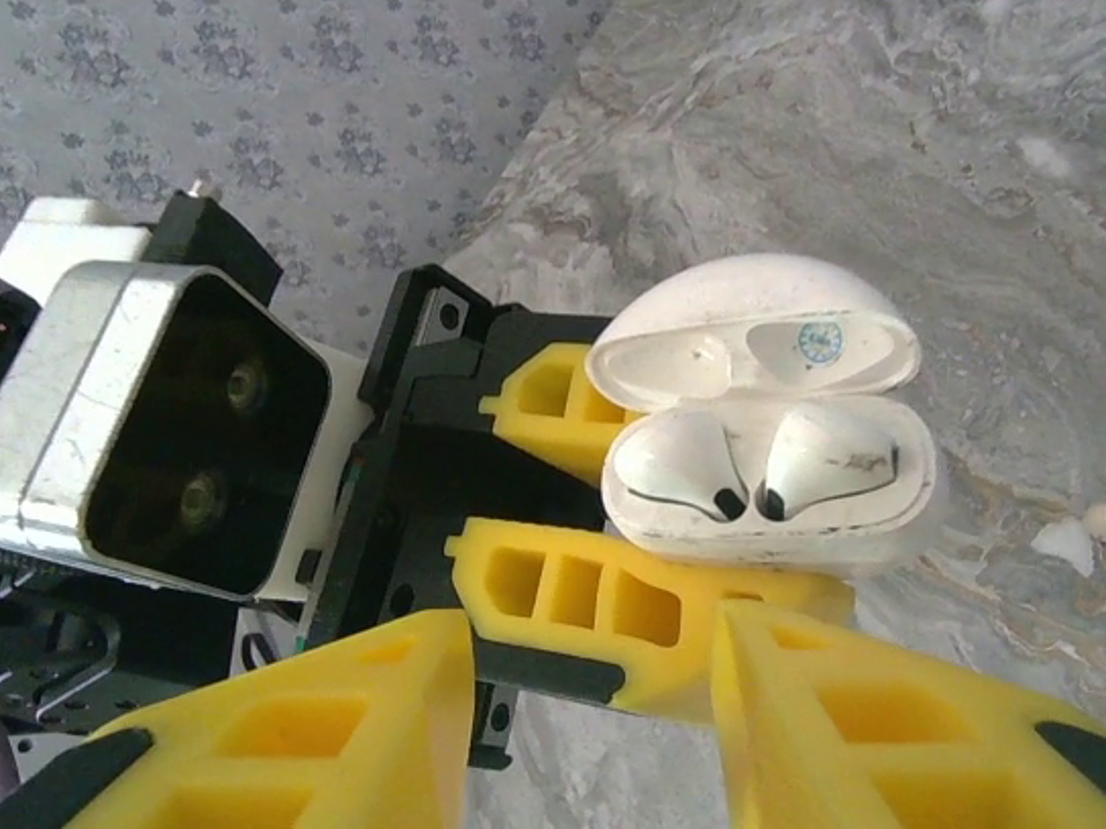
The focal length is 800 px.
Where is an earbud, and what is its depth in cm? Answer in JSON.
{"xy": [673, 461], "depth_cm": 11.6}
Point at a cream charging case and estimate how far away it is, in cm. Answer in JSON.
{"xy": [740, 345], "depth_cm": 11.1}
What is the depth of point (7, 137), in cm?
54.5
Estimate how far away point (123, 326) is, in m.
0.105
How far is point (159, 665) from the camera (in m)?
0.229
